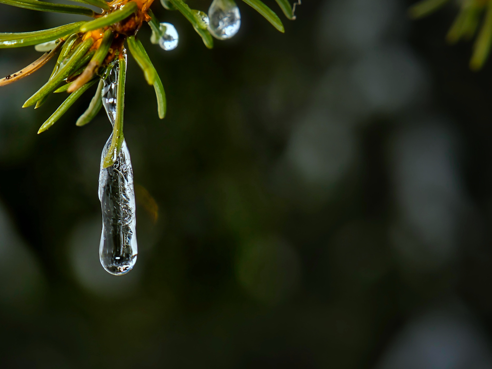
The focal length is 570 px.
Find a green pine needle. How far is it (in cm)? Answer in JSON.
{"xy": [36, 4], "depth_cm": 5.7}
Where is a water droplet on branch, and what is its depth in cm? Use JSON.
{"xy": [116, 195], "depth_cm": 7.5}
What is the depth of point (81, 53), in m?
0.06
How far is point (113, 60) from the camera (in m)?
0.06
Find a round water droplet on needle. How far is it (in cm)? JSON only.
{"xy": [223, 17], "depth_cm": 6.1}
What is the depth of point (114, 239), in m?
0.07
